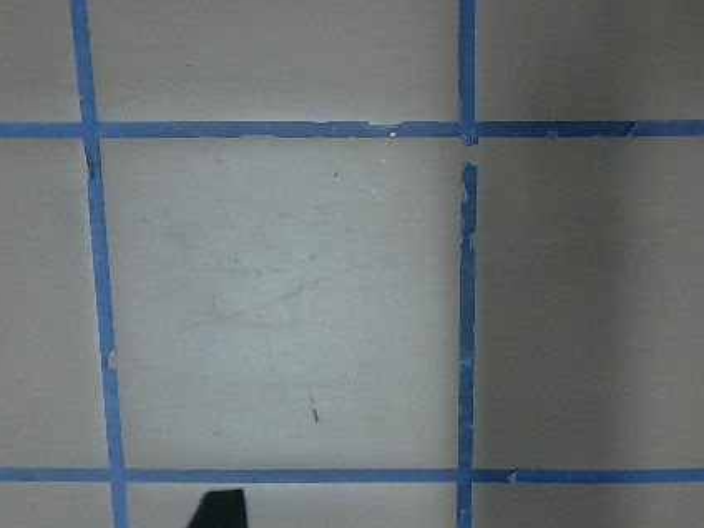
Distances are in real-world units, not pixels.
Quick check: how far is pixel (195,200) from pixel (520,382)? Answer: 24.3 cm
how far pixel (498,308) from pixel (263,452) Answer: 18.9 cm
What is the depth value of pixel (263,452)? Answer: 53.7 cm
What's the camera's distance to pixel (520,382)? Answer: 51.1 cm
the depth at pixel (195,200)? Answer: 49.7 cm
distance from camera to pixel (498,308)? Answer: 49.9 cm
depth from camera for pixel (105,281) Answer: 51.6 cm
